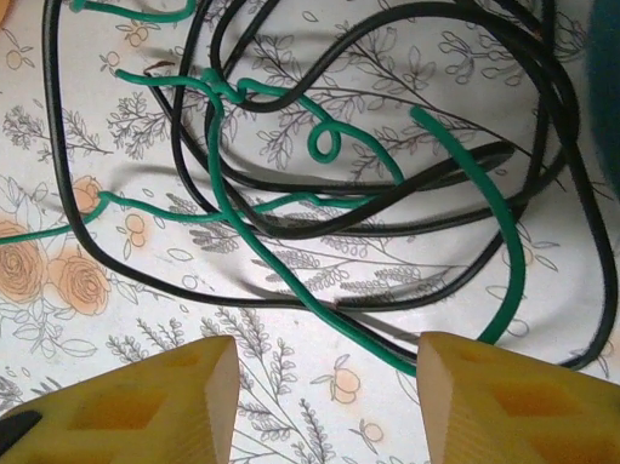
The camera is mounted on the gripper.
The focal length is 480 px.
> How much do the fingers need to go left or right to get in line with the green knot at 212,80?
3.8 cm left
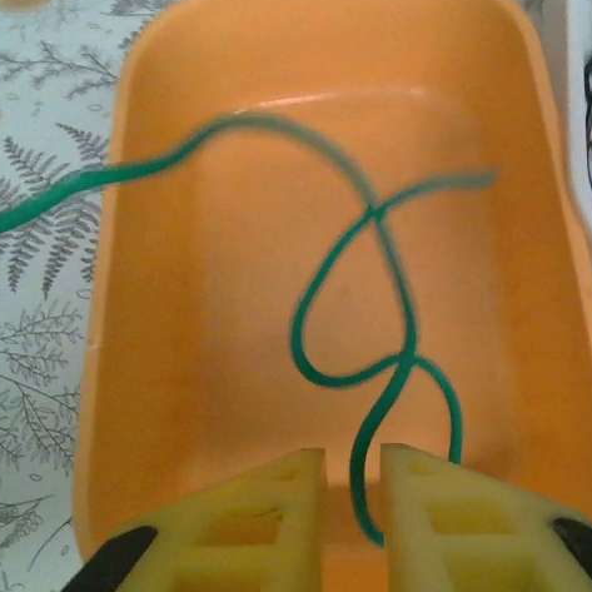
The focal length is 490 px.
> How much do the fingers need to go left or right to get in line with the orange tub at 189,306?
7.2 cm left
